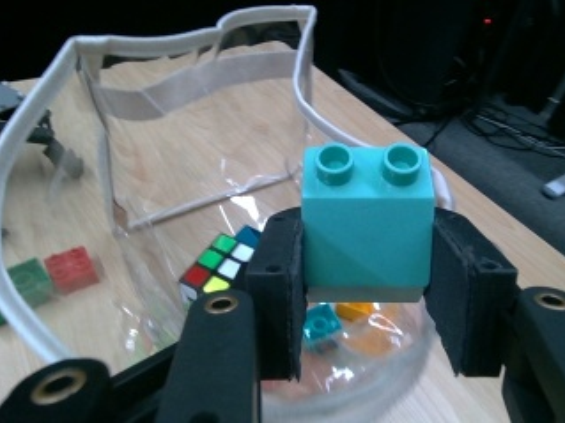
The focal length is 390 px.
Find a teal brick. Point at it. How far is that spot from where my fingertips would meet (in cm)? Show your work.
Where the fingertips would meet: pixel (362, 233), depth: about 11.2 cm
Teal brick: pixel (367, 192), depth: about 8.6 cm
Ahead = object depth - fingertip depth = 8.6 - 11.2 = -2.6 cm
Right of the fingertips: about -0.1 cm
Down from the fingertips: about -1.1 cm
Straight-line distance = sqrt(ahead^2 + right^2 + down^2) = sqrt((-2.6)^2 + (-0.1)^2 + (-1.1)^2) = 2.8 cm
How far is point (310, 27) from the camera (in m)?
0.29
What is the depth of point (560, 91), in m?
2.03
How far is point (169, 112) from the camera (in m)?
0.28
